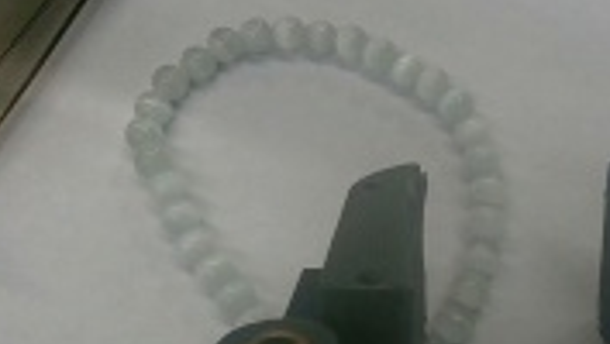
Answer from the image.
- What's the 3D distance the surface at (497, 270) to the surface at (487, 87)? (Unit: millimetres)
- 35 mm
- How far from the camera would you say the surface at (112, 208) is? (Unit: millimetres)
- 128 mm
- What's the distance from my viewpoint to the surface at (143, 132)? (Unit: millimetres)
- 135 mm
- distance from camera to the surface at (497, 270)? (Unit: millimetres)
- 110 mm
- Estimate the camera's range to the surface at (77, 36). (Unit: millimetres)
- 149 mm
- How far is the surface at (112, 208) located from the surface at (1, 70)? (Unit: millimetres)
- 33 mm
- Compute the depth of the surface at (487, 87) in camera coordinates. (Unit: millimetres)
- 128 mm
